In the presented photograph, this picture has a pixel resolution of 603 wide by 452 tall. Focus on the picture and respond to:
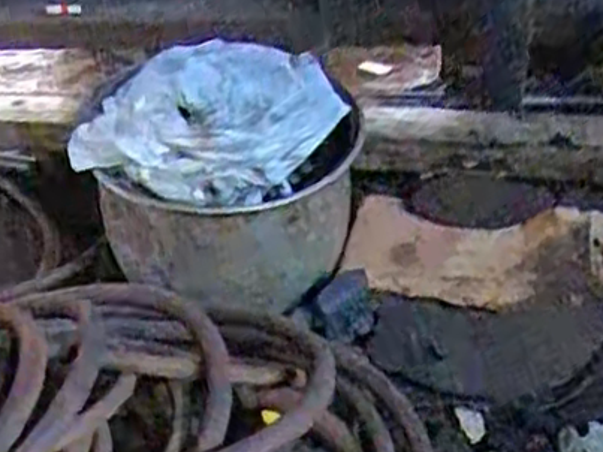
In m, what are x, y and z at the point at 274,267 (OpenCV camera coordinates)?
(-0.021, 0.032, 0.724)

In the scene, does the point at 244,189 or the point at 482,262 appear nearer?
the point at 244,189

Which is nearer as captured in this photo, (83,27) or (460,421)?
(460,421)

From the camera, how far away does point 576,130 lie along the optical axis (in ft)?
2.868

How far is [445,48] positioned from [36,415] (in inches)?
26.68

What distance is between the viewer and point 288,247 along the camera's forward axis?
0.719 metres

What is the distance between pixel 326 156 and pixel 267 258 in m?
0.094

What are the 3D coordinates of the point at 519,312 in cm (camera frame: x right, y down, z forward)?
(18.0, 7.1, 78.1)

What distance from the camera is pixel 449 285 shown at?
79.8 centimetres

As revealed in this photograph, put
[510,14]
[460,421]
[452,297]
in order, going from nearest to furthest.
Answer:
[460,421] < [452,297] < [510,14]

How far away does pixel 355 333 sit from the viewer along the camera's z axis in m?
0.743

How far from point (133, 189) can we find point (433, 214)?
281 mm

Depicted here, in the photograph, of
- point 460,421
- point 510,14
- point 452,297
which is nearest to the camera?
point 460,421

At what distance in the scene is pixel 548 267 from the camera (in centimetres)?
81.5

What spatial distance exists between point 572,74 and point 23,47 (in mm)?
606

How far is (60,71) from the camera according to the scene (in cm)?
112.4

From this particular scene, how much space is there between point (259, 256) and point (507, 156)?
27.8cm

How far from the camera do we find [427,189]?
862mm

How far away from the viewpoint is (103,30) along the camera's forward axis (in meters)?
1.035

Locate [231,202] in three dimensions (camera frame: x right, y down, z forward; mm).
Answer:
(-53, -17, 696)

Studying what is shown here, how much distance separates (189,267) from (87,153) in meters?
0.118

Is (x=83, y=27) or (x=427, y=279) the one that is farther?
(x=83, y=27)

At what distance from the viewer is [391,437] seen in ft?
2.069
